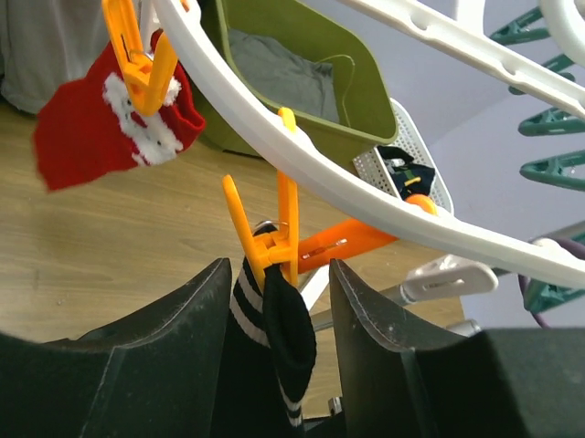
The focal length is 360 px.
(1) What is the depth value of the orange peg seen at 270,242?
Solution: It's about 15.1 cm away.
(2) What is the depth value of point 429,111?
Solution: It's about 102.4 cm away.
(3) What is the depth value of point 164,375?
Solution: It's about 7.3 cm away.
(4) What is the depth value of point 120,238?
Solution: It's about 46.8 cm away.
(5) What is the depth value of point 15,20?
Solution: It's about 33.1 cm away.
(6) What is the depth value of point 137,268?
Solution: It's about 46.8 cm away.
